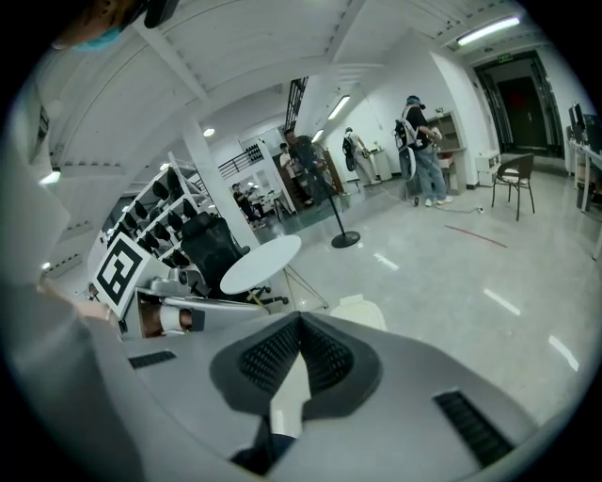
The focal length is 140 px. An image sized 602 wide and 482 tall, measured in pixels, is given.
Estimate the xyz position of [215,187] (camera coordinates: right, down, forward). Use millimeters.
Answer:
(-1216, -732, 1710)

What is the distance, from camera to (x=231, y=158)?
5812mm

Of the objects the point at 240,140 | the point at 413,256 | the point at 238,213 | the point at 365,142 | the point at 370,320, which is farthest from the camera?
the point at 240,140

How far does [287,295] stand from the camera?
1410mm

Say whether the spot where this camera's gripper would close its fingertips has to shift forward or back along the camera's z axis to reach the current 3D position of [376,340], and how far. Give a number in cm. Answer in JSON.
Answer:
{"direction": "back", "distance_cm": 2.9}

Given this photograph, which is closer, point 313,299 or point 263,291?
point 313,299

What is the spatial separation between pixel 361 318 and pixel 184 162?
2.362 metres

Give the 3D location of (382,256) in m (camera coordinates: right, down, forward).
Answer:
(0.777, 0.156, 1.295)

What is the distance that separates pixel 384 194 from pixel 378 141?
74.81 inches

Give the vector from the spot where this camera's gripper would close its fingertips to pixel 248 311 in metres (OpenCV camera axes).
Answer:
(-0.050, 0.019, 0.025)

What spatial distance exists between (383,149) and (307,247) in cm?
290.8

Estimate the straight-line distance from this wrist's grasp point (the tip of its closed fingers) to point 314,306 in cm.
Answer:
114.5

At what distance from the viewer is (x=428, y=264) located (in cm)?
93.2

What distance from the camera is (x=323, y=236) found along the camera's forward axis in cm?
224.3

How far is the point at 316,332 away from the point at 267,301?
1.323 m

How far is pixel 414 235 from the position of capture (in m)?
1.315

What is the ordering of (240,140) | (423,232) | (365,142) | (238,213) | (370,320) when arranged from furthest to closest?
(240,140) > (365,142) > (238,213) > (423,232) > (370,320)

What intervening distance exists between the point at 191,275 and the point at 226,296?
469 mm

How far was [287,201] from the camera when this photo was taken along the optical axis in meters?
3.661

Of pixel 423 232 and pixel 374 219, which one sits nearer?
pixel 423 232

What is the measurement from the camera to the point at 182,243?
1.098 meters

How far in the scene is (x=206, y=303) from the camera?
11.4 centimetres

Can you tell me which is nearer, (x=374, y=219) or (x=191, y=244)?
(x=191, y=244)

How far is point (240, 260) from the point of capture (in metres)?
0.873

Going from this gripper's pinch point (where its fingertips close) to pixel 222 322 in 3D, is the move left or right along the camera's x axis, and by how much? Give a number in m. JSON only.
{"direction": "left", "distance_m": 0.070}

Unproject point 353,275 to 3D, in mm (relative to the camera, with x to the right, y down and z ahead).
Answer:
(457, 321, 1255)

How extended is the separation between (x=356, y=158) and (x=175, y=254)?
3833mm
